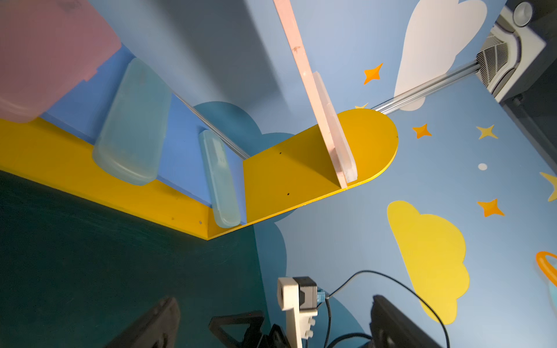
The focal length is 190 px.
After a 9 centimeters push forward along its pointing axis, is the end effector still shy of the counter pink case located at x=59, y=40? (yes/no) Answer: yes
Is the counter pink case higher or lower than the gripper's aim point in the wrist camera, and by what distance? Use cm. Answer: 13.0 centimeters up.
How far should the hand move laterally to line up with the counter pink case? Use cm. Answer: 24.5 centimeters left, approximately.
